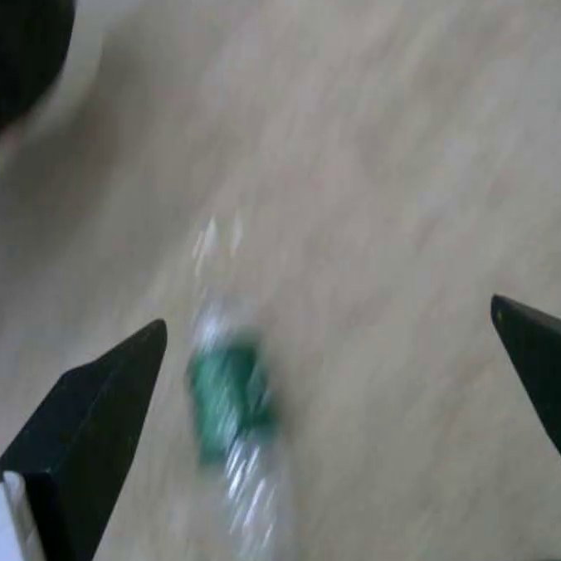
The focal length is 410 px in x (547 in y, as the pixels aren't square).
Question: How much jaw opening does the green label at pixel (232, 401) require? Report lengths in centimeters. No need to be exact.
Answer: Around 6 centimeters.

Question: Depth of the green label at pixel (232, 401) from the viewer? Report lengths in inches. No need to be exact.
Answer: Around 13 inches.

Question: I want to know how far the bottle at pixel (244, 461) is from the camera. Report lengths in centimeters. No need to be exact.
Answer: Around 32 centimeters.

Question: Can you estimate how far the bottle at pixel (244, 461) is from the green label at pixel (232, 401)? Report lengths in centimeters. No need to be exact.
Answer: Around 4 centimeters.

